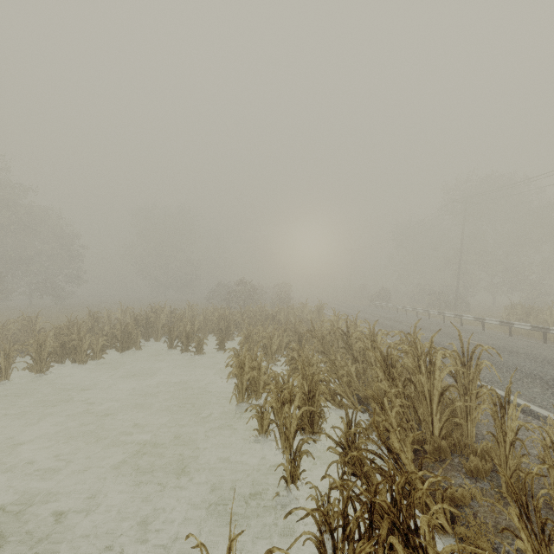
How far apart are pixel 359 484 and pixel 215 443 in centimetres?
338

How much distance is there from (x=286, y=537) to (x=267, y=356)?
7805mm

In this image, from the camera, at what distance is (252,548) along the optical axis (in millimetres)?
3854

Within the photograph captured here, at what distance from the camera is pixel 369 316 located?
24.1 metres

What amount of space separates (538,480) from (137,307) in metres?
34.3

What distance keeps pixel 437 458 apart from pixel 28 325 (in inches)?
631

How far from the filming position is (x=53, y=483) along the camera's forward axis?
5.09 metres

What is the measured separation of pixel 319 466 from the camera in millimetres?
5629

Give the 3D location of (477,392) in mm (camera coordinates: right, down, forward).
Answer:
(3688, 2127, 5098)

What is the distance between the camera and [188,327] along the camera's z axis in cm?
1434

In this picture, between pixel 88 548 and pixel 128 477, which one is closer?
pixel 88 548

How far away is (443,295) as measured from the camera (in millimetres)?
30562

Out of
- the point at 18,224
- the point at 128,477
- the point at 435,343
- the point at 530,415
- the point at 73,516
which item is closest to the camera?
the point at 73,516

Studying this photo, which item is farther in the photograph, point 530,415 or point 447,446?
point 530,415

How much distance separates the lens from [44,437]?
662 centimetres

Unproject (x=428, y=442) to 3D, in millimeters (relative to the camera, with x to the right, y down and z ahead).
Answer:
(2736, 2985, 4988)

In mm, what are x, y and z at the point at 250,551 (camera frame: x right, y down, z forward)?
(-362, 3773, 3803)

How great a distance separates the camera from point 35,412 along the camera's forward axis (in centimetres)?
789

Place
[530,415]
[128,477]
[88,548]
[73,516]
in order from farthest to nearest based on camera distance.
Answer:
[530,415]
[128,477]
[73,516]
[88,548]

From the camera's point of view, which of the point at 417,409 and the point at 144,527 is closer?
the point at 144,527

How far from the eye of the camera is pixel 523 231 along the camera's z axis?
31.6 meters
